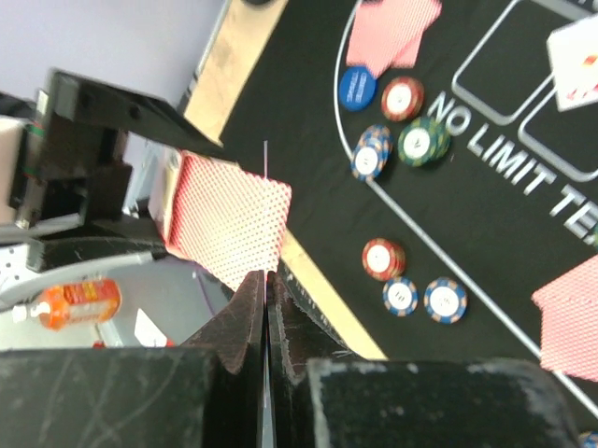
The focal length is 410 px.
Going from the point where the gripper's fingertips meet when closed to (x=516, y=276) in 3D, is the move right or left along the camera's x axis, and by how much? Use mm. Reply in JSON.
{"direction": "right", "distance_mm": 204}

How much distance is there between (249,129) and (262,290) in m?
0.51

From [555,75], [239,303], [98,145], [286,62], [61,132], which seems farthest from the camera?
[286,62]

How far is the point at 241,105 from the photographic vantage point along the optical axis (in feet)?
1.98

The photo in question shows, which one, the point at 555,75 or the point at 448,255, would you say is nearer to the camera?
the point at 555,75

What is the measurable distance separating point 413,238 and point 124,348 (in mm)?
422

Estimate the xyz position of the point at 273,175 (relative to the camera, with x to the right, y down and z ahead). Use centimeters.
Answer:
(-3.7, -6.7, 56.5)

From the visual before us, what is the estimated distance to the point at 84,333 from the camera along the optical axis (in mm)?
984

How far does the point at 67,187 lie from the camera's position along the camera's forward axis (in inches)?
10.01

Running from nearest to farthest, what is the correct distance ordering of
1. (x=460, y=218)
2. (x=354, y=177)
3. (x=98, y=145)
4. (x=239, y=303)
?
(x=239, y=303) → (x=98, y=145) → (x=460, y=218) → (x=354, y=177)

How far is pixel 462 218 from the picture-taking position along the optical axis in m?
0.40

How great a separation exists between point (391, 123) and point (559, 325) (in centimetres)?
24.5

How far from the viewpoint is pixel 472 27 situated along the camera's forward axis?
0.39 meters

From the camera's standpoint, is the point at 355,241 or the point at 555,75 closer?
the point at 555,75

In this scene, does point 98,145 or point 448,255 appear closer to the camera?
point 98,145

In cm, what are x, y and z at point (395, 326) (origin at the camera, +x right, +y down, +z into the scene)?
(10.5, 11.2, 45.0)

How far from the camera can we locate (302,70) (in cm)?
52.4

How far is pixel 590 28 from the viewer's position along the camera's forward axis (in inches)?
13.04

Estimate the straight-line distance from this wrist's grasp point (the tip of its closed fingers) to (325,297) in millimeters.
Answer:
373

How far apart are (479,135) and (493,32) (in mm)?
91

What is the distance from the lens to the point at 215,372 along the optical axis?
37mm

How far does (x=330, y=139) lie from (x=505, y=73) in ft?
0.64

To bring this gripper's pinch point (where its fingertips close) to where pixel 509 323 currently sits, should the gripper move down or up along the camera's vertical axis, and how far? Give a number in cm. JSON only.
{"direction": "down", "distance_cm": 6.1}

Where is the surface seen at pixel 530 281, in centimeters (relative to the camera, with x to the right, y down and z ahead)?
(19.9, 5.0, 36.3)

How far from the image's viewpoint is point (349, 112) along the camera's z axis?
0.48 metres

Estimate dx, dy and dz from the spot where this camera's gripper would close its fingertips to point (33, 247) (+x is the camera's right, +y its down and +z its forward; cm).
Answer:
(-14.2, -1.4, 7.7)

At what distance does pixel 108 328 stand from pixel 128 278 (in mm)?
178
